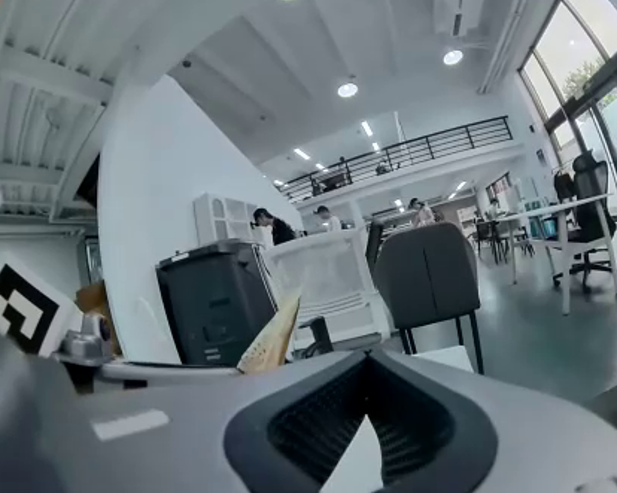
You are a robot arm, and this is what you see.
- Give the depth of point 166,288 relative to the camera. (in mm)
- 1315 mm
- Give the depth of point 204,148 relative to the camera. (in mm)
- 3046 mm
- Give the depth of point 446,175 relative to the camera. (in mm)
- 4877 mm
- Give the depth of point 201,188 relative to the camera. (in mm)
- 2849 mm
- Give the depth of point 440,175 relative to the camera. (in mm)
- 4870 mm
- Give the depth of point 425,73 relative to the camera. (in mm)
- 4333 mm
